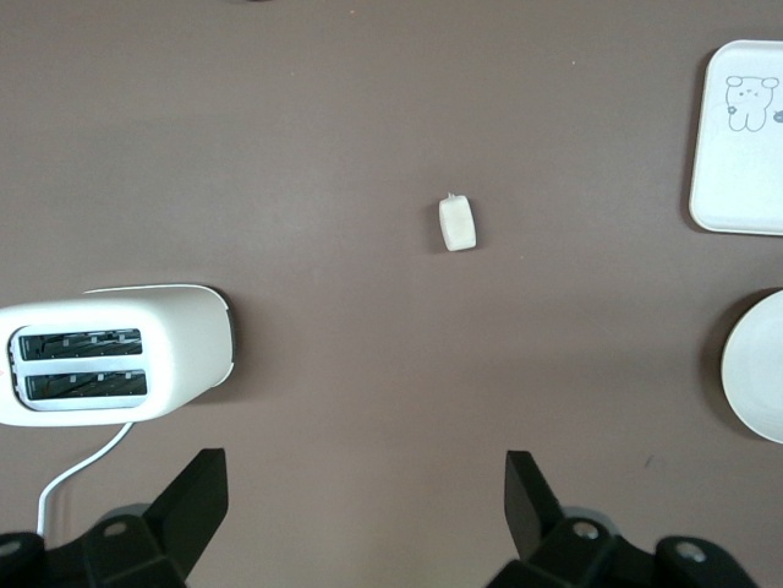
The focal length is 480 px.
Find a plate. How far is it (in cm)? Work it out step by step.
Pixel: (751, 370)
Edges: (752, 309), (752, 429)
Apparent size = 429 − 309 = 120 px
Physical size ≈ 14.9 cm
Distance from the camera = focal length × physical size ÷ apparent size = 480 × 14.9 ÷ 120 = 59.6 cm
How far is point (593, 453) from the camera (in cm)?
61.4
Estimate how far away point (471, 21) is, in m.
0.572
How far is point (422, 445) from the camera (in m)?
0.623
